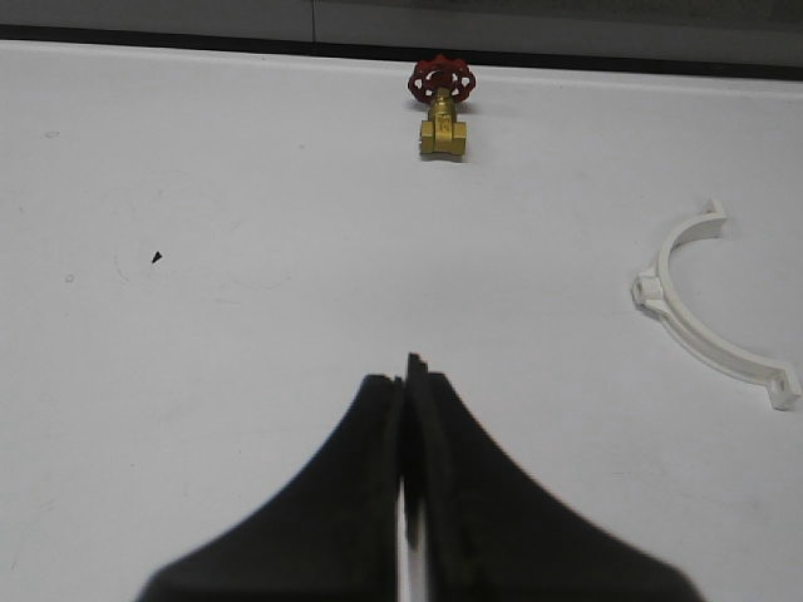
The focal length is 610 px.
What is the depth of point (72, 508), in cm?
30.1
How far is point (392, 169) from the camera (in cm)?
45.8
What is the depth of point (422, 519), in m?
0.088
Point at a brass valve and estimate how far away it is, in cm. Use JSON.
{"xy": [442, 82], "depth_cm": 48.1}
